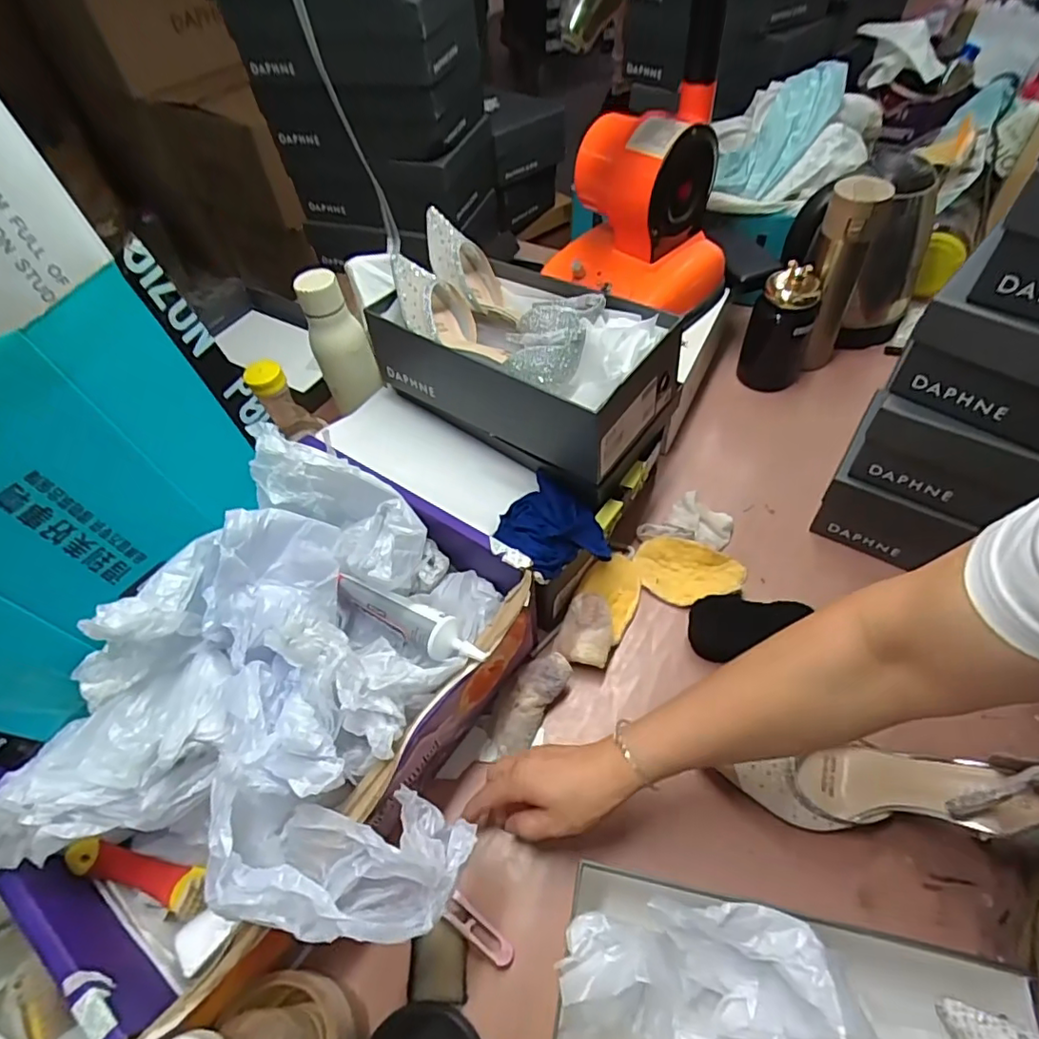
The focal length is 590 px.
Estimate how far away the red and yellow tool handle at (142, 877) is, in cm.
45.0
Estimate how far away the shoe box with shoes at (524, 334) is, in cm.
61.2
